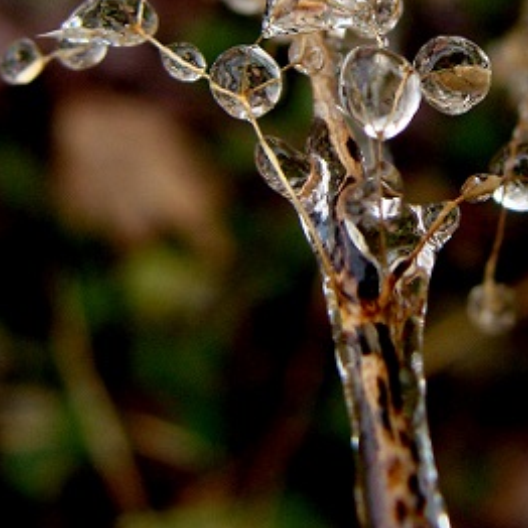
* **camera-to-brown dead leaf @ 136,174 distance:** 22.5 cm
